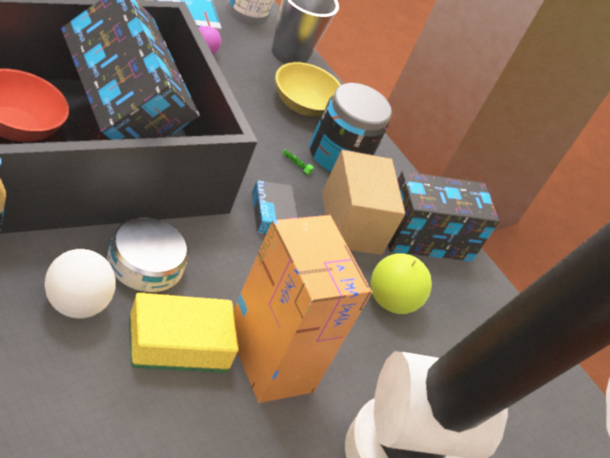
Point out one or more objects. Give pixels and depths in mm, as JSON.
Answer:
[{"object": "box", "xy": [297, 306], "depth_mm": 867}, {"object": "can", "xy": [148, 255], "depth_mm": 1000}]

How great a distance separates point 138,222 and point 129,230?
1.7 cm

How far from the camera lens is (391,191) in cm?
113.8

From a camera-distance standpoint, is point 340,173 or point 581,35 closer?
point 340,173

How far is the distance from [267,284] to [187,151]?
195 mm

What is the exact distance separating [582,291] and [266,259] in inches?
14.06

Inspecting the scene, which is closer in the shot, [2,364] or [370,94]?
[2,364]

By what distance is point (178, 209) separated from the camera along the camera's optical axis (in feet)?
3.572

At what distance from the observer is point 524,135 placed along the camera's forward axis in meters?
2.374

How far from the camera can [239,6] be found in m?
1.408

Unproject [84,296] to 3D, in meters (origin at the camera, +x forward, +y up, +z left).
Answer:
(0.914, -0.066, 0.216)

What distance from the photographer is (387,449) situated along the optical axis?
3.020 feet

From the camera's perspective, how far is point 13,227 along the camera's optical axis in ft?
3.285

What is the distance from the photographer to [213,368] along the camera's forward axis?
3.159 feet

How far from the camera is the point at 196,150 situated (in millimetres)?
1024

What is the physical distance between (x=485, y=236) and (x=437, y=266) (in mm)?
72

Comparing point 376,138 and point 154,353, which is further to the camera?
point 376,138

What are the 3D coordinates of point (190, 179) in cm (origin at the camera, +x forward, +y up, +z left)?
(105.7, 5.6, 13.0)
